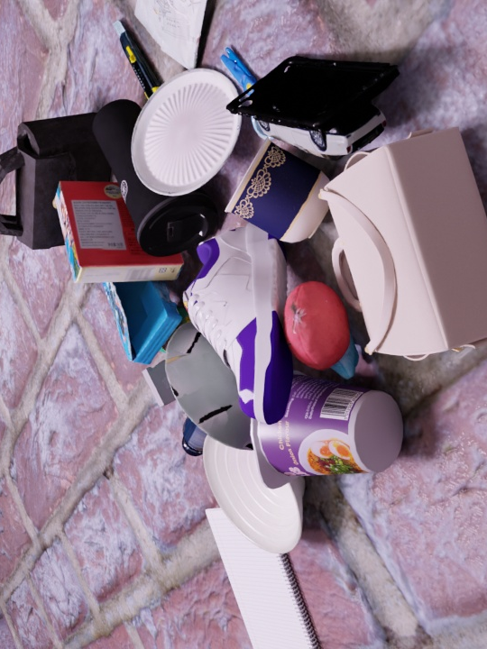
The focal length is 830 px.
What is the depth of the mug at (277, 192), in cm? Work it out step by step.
Opposite edges: (244, 174), (324, 218)
Physical size parallel to the image plane ≈ 9.5 cm
Size in the image = sqrt((324 - 244)^2 + (218 - 174)^2) = 91 px
Depth = focal length * physical size / size in the image = 830 * 9.5 / 91 = 86.6 cm
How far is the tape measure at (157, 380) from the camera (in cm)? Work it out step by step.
Opposite edges: (153, 364), (171, 403)
Physical size parallel to the image plane ≈ 6.2 cm
Size in the image = sqrt((171 - 153)^2 + (403 - 364)^2) = 43 px
Depth = focal length * physical size / size in the image = 830 * 6.2 / 43 = 119.7 cm
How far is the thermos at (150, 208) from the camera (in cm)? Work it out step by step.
Opposite edges: (123, 100), (186, 250)
Physical size parallel to the image plane ≈ 21.1 cm
Size in the image = sqrt((186 - 123)^2 + (250 - 100)^2) = 163 px
Depth = focal length * physical size / size in the image = 830 * 21.1 / 163 = 107.4 cm
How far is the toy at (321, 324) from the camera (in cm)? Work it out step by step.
Opposite edges: (313, 280), (342, 377)
Physical size parallel to the image plane ≈ 10.2 cm
Size in the image = sqrt((342 - 313)^2 + (377 - 280)^2) = 101 px
Depth = focal length * physical size / size in the image = 830 * 10.2 / 101 = 83.8 cm
